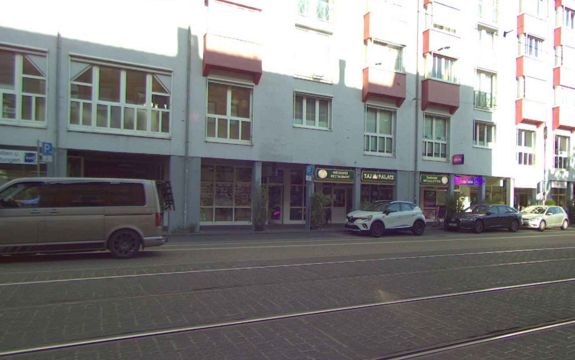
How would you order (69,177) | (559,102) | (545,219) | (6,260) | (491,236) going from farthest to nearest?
1. (559,102)
2. (545,219)
3. (491,236)
4. (69,177)
5. (6,260)

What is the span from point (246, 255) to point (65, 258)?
13.0ft

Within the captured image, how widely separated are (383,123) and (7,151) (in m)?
17.2

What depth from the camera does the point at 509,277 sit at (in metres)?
6.89

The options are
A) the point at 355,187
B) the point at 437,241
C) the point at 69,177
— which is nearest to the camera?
the point at 69,177

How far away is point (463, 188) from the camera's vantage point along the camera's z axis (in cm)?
2817

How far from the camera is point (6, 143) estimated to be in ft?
52.1

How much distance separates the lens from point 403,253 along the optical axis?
9466mm

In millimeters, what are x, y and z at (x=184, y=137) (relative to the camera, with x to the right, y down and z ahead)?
(-4270, -1691, 16143)

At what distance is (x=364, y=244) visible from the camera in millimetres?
12297

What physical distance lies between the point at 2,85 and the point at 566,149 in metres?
34.3

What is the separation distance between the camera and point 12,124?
13541mm

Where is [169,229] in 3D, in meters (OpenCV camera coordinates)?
(-2.96, 1.19, 9.73)

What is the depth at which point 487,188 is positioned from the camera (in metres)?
29.4

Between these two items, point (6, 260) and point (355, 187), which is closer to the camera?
point (6, 260)

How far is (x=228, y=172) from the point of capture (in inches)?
796

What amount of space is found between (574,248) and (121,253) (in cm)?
1286

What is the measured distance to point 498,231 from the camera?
20078 millimetres

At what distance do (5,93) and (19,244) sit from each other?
7.74 metres

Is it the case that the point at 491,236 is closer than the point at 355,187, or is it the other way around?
the point at 491,236

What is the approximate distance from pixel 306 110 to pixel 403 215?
6794mm

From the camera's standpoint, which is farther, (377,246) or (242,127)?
(242,127)

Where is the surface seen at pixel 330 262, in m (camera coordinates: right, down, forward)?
(0.90, 1.64, 8.03)
